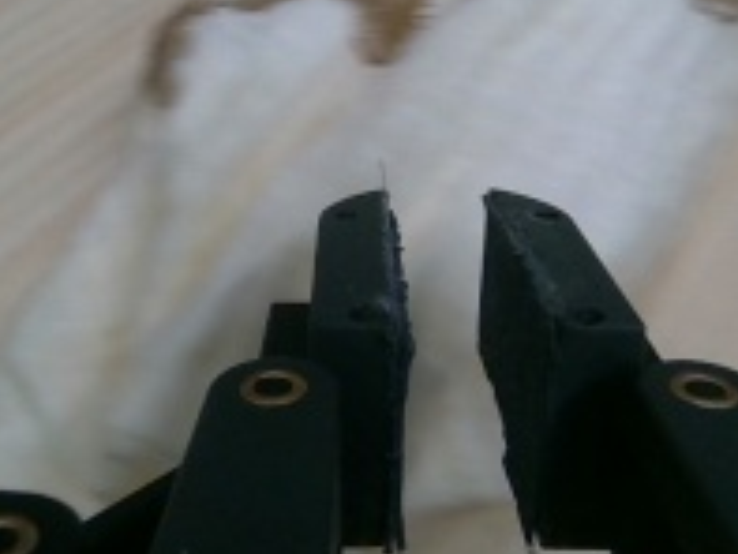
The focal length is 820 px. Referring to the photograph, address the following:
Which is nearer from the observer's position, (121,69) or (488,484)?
(488,484)

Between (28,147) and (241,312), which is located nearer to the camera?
(241,312)

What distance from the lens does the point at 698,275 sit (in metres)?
0.154

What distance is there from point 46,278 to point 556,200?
94mm

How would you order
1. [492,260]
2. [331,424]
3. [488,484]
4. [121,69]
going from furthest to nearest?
[121,69] > [488,484] > [492,260] > [331,424]

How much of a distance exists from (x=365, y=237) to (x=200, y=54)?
6.0cm

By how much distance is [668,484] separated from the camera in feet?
0.216

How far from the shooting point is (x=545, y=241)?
3.60 inches

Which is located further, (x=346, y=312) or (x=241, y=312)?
(x=241, y=312)

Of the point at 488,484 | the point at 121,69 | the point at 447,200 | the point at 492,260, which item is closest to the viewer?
the point at 492,260

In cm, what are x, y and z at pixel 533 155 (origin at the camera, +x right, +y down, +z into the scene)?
(3.2, -2.3, 15.5)

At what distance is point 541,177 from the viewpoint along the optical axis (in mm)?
153

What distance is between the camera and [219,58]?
138 millimetres

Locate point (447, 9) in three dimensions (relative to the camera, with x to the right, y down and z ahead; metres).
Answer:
(0.016, -0.055, 0.162)

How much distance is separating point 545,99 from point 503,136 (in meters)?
0.014

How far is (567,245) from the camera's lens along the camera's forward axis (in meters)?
0.090

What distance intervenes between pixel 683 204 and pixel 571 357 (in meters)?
0.098

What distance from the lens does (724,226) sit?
159mm

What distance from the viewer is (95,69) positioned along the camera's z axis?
168 mm

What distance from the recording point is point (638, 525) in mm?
75

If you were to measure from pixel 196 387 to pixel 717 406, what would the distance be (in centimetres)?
7.5

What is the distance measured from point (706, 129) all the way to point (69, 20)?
0.138 meters

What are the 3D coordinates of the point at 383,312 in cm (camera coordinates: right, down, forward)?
(0.1, 0.3, 8.1)
